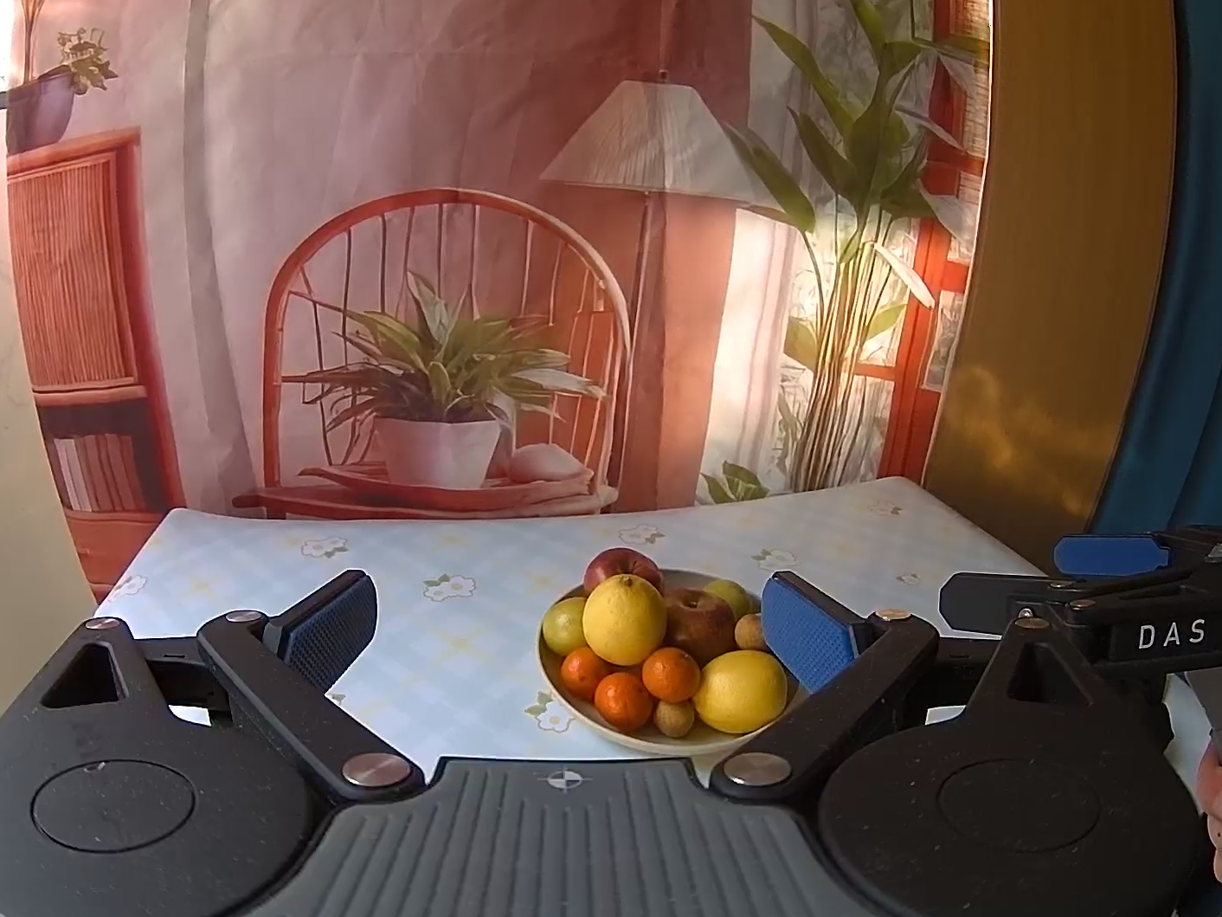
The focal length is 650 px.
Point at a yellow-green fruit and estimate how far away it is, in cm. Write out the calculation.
Location: (624, 611)
Edges: (582, 619), (665, 619)
Size in pixels = 665 − 582 = 83 px
Physical size ≈ 5.3 cm
Distance = focal length × physical size ÷ size in pixels = 650 × 5.3 ÷ 83 = 41.5 cm
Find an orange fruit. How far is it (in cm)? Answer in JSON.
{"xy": [667, 674], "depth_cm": 38.2}
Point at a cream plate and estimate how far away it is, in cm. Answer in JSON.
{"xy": [648, 740], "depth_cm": 38.4}
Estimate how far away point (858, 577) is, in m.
0.569
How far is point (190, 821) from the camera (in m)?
0.046
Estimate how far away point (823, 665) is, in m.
0.108
